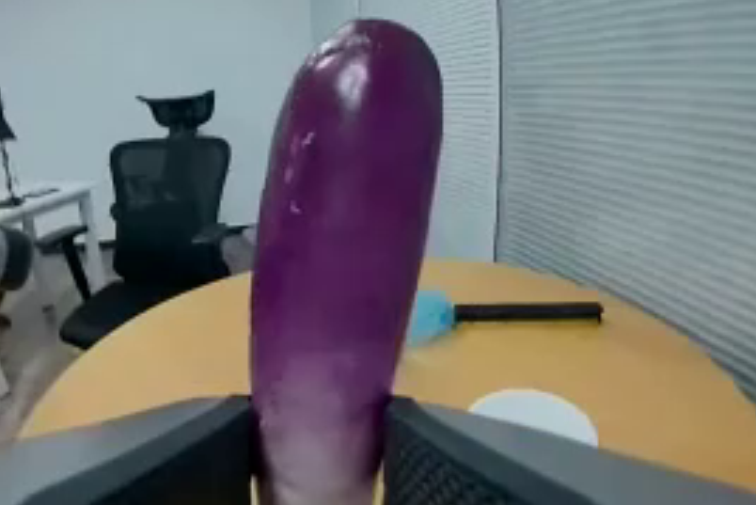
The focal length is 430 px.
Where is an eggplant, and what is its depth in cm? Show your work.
Position in the image: (356, 148)
Opposite edges: (253, 316), (401, 341)
Apparent size = √((401 - 253)² + (341 - 316)²) = 150 px
Physical size ≈ 3.9 cm
Depth = focal length · physical size / apparent size = 430 · 3.9 / 150 = 11.2 cm
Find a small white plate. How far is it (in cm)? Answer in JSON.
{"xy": [531, 407], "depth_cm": 46.6}
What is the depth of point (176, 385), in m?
0.56
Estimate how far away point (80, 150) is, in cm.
294.0
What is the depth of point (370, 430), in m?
0.10
